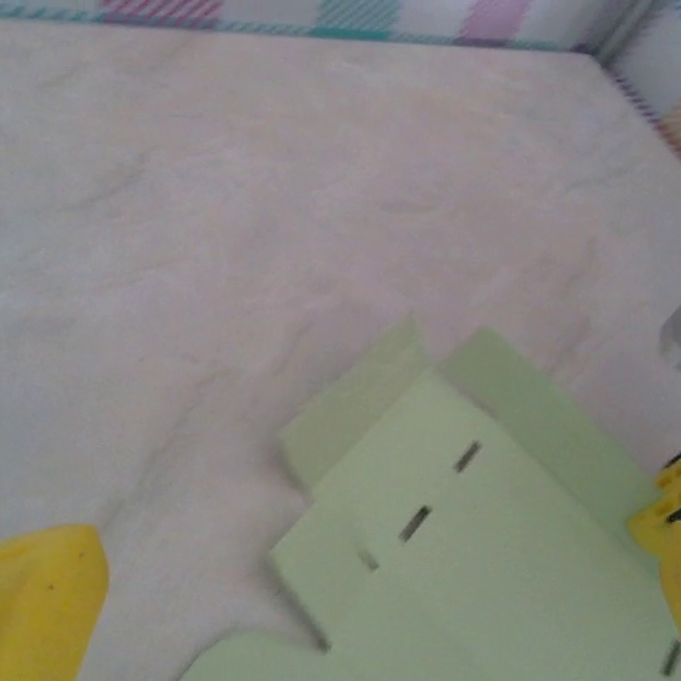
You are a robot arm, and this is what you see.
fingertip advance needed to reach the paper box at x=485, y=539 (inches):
5.7
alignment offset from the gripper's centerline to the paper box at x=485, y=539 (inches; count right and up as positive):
+2.2, -5.7
